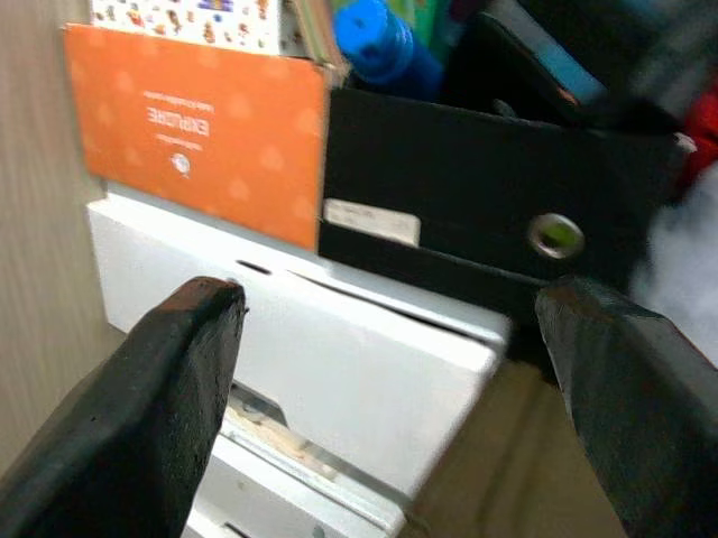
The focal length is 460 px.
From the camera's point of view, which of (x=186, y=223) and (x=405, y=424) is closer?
(x=405, y=424)

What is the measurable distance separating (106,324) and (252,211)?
24.0 cm

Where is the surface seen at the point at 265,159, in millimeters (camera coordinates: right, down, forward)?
(-65, -72, 318)

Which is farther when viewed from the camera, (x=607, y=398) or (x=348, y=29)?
(x=348, y=29)

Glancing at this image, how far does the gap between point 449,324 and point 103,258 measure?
0.330 meters

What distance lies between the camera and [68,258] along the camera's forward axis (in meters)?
0.411

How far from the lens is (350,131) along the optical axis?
0.863 ft

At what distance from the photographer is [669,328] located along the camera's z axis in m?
0.071

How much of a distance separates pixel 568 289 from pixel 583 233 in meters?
0.146

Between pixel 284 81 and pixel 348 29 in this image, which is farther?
pixel 284 81

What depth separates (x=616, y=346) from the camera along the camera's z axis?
7.2cm

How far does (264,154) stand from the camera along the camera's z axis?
0.317 metres

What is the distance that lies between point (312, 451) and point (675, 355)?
0.412 meters

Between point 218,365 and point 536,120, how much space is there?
0.190 meters

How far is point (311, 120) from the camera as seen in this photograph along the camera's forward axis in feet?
0.952

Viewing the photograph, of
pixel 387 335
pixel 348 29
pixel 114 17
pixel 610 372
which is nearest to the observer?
pixel 610 372

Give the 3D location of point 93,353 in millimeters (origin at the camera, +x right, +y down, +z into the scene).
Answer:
(-270, 92, 466)

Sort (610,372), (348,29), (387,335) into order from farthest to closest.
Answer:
(387,335) > (348,29) > (610,372)

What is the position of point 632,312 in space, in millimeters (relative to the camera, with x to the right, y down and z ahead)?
(45, 8, 75)

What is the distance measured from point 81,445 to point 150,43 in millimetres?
360

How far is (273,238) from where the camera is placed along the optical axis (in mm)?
343

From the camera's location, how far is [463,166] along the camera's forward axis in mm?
236

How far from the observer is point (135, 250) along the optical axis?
40.4cm
